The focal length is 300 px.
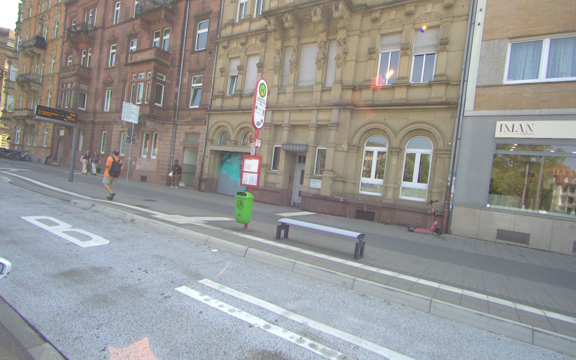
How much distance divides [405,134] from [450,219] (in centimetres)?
368

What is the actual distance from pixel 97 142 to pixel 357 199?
23317 mm

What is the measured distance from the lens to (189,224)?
6.90 m

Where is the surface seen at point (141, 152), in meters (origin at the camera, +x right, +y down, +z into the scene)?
(-10.86, -2.51, 21.78)

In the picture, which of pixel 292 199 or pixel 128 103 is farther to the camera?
pixel 128 103

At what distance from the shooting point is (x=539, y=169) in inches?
563

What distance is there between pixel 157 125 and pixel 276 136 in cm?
927

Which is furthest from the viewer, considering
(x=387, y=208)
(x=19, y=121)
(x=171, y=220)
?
(x=19, y=121)

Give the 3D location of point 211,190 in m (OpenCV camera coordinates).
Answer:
(-4.85, 0.14, 18.39)

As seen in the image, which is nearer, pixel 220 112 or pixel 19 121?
pixel 220 112

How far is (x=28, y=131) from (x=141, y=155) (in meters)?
21.4

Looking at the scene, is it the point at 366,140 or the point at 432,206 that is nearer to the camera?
the point at 432,206

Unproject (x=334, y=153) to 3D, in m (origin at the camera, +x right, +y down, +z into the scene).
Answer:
(2.04, -1.49, 13.38)

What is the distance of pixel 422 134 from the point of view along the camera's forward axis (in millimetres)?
12123

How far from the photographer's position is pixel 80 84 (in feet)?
83.7

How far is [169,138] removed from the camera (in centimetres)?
1976

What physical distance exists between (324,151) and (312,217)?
4441 millimetres

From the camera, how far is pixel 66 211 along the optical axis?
7549 mm

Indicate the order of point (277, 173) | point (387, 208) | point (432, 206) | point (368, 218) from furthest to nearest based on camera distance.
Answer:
point (277, 173), point (368, 218), point (387, 208), point (432, 206)

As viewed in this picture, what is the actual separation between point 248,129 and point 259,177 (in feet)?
34.2

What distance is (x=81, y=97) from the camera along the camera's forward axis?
1095 inches

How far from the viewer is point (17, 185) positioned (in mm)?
11120

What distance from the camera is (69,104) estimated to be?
25.6 m
